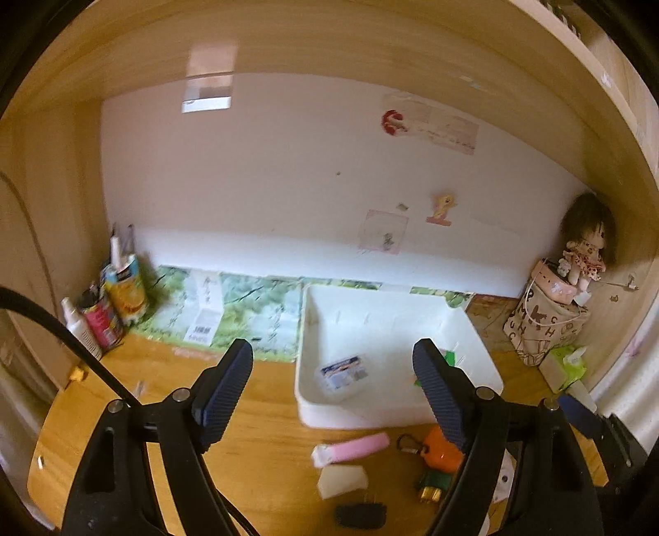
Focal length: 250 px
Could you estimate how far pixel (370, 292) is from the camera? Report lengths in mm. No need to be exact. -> 460
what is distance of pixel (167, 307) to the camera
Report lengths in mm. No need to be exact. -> 452
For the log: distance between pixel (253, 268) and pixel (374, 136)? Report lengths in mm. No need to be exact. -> 295
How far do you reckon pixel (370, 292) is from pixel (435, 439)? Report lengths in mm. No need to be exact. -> 280
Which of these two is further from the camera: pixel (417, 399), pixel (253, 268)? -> pixel (253, 268)
